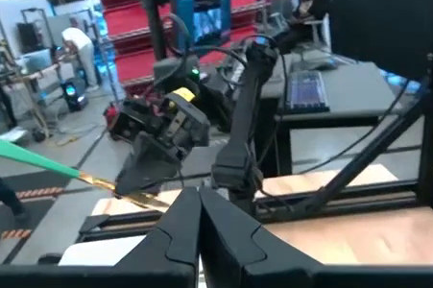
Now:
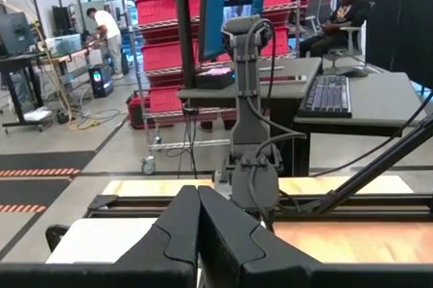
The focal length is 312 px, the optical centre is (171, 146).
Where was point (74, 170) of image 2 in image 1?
[57, 189]
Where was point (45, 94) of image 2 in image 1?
[18, 113]
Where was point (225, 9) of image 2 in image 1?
[195, 14]
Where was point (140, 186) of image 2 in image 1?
[130, 202]
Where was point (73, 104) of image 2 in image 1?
[49, 120]
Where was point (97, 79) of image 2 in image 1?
[71, 93]
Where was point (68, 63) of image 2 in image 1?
[39, 80]
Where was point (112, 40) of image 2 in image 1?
[83, 52]
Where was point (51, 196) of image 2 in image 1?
[35, 218]
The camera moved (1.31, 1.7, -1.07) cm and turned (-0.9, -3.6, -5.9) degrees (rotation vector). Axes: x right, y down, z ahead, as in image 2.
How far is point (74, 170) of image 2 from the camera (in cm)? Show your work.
In image 1: (57, 189)
Lens distortion: small
Without the rotation = (57, 189) rotated by (0.9, 3.6, 5.9) degrees = (75, 173)
Parallax in y = 173 − 170 = 3 px, too small to triangulate
Estimated depth ≈ 294.0 cm
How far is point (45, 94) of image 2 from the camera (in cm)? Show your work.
In image 1: (18, 113)
Lens distortion: small
Without the rotation = (18, 113) rotated by (0.9, 3.6, 5.9) degrees = (46, 95)
Parallax in x = 46 − 45 = 1 px, too small to triangulate
Estimated depth ≈ 469.1 cm
